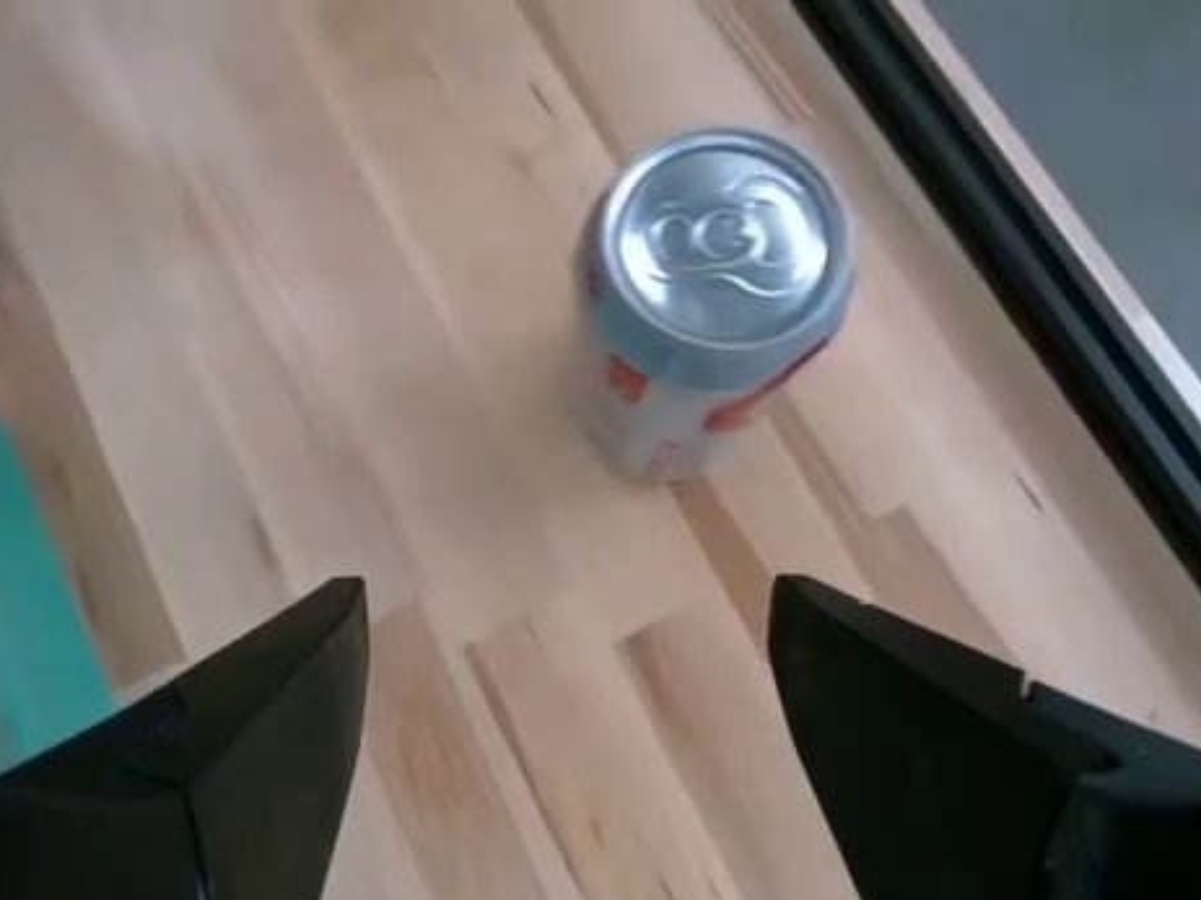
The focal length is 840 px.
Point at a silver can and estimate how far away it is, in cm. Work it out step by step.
Pixel: (719, 296)
Edges: (600, 382), (816, 166)
Apparent span = sqrt((816 - 600)^2 + (382 - 166)^2) = 305 px
True span ≈ 7.0 cm
Distance from the camera = focal length * true span / apparent span = 840 * 7.0 / 305 = 19.3 cm
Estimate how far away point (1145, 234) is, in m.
1.209
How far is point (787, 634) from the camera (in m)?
0.100
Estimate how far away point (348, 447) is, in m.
0.308
